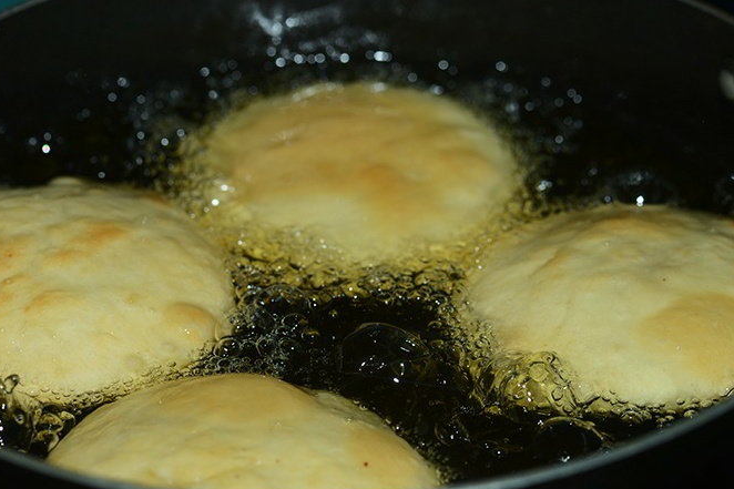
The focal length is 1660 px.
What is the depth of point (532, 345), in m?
0.471
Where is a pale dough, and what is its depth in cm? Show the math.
Location: (245, 444)
Edges: (72, 430), (435, 470)
Apparent size = √((435 − 72)² + (470 − 430)²) = 365 px
Physical size ≈ 9.3 cm
Depth = focal length × physical size ÷ apparent size = 1660 × 9.3 ÷ 365 = 42.3 cm
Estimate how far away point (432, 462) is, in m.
0.438
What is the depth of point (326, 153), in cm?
53.7
